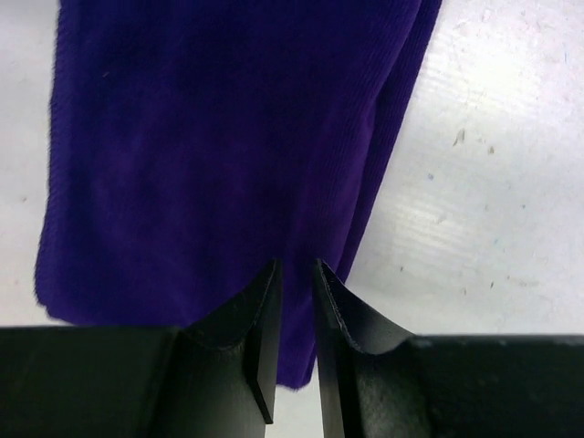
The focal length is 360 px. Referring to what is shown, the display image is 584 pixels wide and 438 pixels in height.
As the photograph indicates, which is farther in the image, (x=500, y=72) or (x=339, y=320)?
(x=500, y=72)

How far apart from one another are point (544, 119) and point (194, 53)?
0.147m

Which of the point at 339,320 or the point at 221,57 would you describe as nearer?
the point at 339,320

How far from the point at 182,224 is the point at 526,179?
158 millimetres

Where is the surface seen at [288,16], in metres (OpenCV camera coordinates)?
(-0.004, -0.081, 0.138)

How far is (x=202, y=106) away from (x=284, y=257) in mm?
77

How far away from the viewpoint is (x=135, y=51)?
5.83 inches

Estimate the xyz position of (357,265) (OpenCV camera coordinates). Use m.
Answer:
(0.029, 0.021, 0.182)

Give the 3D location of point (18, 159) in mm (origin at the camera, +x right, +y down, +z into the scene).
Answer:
(-143, -33, 180)

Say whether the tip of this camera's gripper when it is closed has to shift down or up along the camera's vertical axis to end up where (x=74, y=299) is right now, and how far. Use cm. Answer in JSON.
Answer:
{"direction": "down", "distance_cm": 2.1}

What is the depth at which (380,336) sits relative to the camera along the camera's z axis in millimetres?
74

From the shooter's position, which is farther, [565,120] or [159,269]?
[159,269]

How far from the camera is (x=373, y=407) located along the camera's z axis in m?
0.043

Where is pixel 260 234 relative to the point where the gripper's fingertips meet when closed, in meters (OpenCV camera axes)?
(-0.017, -0.013, 0.019)

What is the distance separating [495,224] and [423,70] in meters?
0.078

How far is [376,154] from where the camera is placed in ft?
0.513

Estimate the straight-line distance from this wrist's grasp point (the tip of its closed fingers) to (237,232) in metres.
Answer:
0.037

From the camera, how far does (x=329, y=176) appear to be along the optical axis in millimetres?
154

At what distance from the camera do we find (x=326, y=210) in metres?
0.159

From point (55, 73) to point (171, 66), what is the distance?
5.3 cm

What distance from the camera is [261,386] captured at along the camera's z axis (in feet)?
0.225

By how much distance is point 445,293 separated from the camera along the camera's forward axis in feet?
0.599

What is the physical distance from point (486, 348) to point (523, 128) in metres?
0.150

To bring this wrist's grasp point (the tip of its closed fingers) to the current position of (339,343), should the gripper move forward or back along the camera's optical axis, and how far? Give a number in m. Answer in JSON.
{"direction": "back", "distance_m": 0.083}

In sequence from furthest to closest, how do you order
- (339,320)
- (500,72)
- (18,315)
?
(18,315) > (500,72) > (339,320)

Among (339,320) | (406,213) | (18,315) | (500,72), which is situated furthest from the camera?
(18,315)

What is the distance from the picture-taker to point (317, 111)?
149 millimetres
